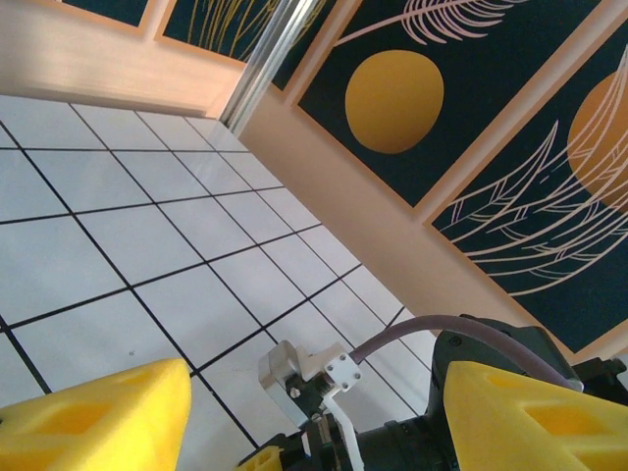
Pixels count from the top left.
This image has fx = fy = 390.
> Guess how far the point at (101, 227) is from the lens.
39.0 cm.
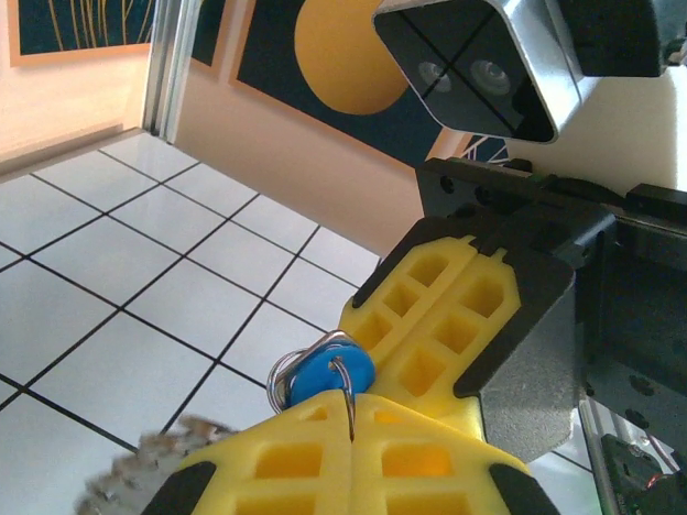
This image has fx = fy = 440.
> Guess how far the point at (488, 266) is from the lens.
11.0 cm.
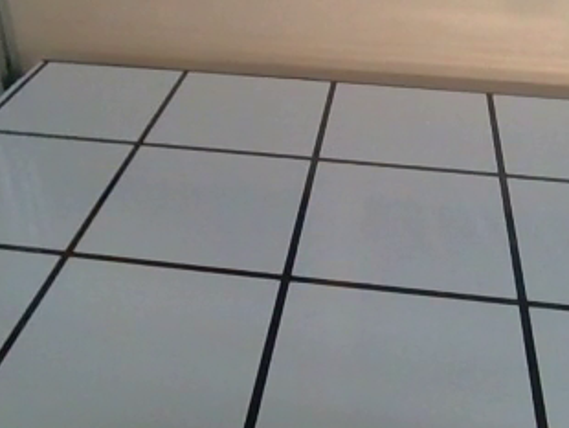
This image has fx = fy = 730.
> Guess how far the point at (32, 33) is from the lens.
51.7 cm.
